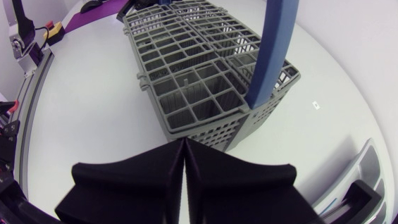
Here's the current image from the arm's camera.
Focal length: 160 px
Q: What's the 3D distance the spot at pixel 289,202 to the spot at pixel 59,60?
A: They're about 564 mm apart.
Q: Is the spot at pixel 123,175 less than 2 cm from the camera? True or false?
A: false
